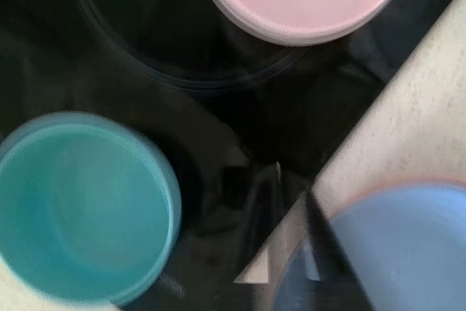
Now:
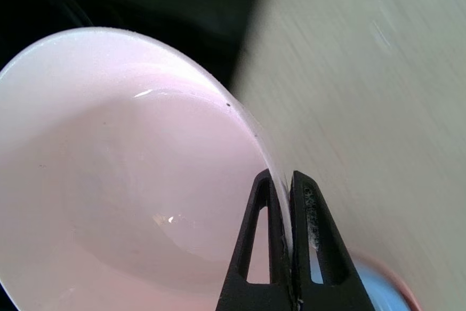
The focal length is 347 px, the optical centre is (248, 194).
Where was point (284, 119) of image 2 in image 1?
out of view
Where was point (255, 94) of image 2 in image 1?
[451, 37]
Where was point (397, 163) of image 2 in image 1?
out of view
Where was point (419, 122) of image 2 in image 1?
out of view
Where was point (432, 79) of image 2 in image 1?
out of view
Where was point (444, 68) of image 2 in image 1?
out of view
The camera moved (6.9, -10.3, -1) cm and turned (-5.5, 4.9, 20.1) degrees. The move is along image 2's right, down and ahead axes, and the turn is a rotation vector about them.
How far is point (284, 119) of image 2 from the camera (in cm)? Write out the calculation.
Same point in image 1: out of view, so can't triangulate
Estimated depth ≈ 26.4 cm
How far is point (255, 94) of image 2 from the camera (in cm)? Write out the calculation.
Same point in image 1: (451, 37)
Lens distortion: small
With the camera's turn undone = (451, 37) rotated by (5.5, -4.9, -20.1) degrees = (352, -55)
Parallax in y = -55 - 94 = -149 px
Pixels from centre = -55 - 194 = -249 px
Depth = (focal length × move down - pixels from centre × move ahead) / parallax = (347 × (-10.3) - (-249) × (-1)) / (-149) = (-3574.1 - 249) / (-149) = -3823.1 / (-149) = 25.7 cm
